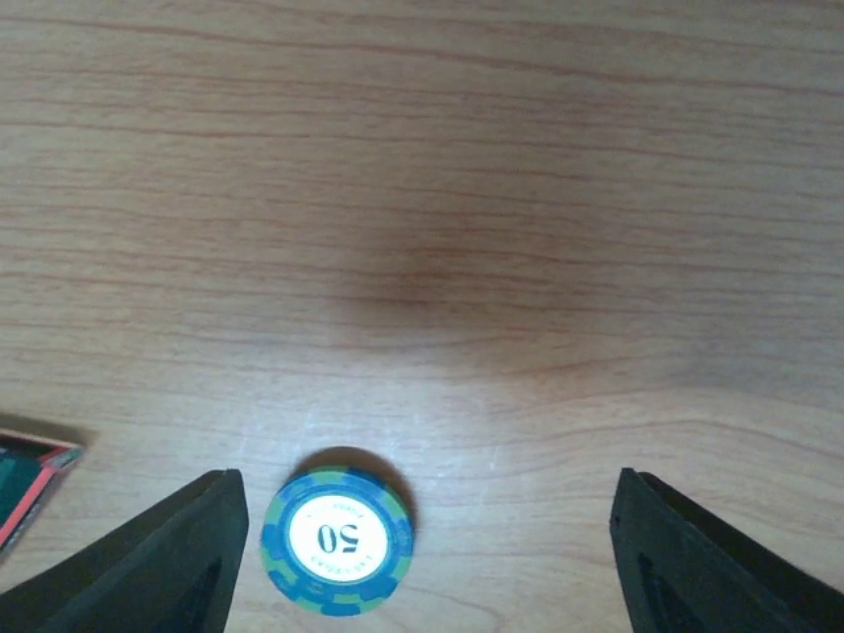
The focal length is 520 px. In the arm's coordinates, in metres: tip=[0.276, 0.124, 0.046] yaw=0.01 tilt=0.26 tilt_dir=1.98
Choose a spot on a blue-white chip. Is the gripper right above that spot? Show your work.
Blue-white chip: at (338, 530)
Where the gripper would land: (444, 419)
Offset right in the image: about -0.027 m
Offset up in the image: about -0.030 m
Image right, in the arm's axes = (cos(yaw), sin(yaw)) = (cos(0.01), sin(0.01)) = (1.000, 0.010)
Image up, in the arm's axes = (-sin(yaw), cos(yaw)) = (-0.010, 1.000)
Move = offset right * image right + offset up * image up = -0.027 * (1.000, 0.010) + (-0.030) * (-0.010, 1.000) = (-0.027, -0.030) m
New position = tip + move = (0.276, 0.124) + (-0.027, -0.030) = (0.249, 0.094) m
Length of the move = sqrt((-0.027)^2 + (-0.030)^2) = 0.040 m
Lined up (within 0.02 m)? 0.040 >= 0.02, so no
